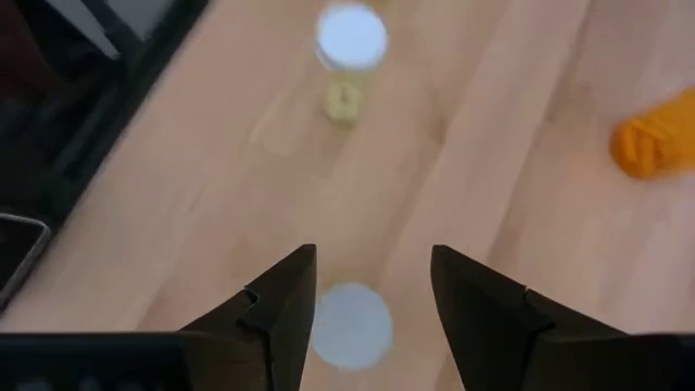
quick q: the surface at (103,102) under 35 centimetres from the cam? yes
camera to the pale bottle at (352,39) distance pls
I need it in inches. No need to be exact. 5 inches.
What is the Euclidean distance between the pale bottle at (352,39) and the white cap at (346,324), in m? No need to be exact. Roughly 0.10 metres in a straight line.
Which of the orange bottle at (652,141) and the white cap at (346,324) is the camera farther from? The orange bottle, I'd say.
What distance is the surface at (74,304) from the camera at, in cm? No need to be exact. About 16 centimetres from the camera.
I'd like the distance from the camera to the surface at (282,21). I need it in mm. About 198 millimetres from the camera.
